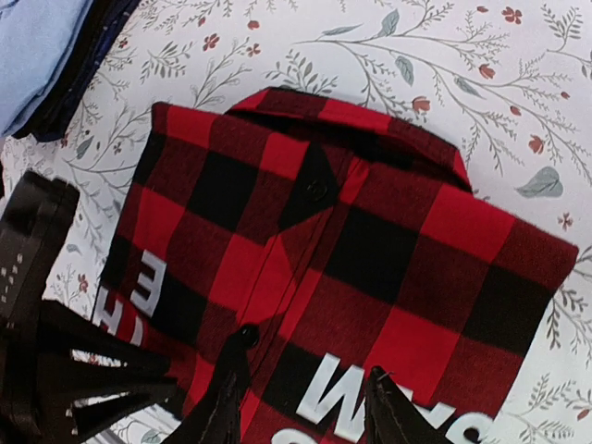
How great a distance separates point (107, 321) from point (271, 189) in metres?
0.154

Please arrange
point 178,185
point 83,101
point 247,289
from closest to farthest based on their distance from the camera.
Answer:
point 247,289, point 178,185, point 83,101

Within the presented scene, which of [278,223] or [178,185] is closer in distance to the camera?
[278,223]

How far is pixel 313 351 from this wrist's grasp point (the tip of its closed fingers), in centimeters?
5.5

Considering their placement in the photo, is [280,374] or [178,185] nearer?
[280,374]

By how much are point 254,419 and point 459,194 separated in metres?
0.159

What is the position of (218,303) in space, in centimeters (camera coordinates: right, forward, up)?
(-4.3, 16.4, -4.5)

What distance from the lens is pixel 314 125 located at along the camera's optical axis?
173mm

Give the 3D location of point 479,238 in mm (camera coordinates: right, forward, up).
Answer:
(86, 133, -8)

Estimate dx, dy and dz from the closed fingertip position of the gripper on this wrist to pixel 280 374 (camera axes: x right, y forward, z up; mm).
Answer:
(-10, 55, -26)

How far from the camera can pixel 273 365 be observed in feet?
0.494

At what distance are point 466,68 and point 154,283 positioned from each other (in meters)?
0.238

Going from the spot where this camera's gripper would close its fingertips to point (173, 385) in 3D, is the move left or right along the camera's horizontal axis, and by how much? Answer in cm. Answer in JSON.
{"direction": "left", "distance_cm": 6.9}

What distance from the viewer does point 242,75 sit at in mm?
212

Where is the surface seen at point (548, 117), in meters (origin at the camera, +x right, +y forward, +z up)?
(0.157, 0.147, 0.064)

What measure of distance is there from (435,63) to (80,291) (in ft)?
1.161

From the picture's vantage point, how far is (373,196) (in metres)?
0.153

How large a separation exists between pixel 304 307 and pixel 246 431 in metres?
0.083

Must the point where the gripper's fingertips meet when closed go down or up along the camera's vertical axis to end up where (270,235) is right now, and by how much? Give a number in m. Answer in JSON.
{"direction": "up", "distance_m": 0.045}

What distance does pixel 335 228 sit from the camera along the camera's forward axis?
15.4 cm

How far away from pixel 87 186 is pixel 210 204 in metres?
0.178

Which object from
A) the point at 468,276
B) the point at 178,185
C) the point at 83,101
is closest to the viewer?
the point at 468,276

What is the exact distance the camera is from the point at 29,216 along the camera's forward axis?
70 millimetres

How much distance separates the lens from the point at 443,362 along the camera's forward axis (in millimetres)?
129

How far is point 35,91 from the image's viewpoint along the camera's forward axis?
0.226 m

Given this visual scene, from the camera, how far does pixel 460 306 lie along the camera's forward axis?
5.21 inches
